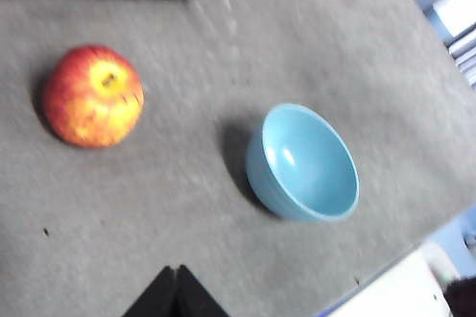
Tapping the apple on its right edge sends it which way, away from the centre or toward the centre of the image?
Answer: Away from the centre.
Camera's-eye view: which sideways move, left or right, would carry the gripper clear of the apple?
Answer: Right.
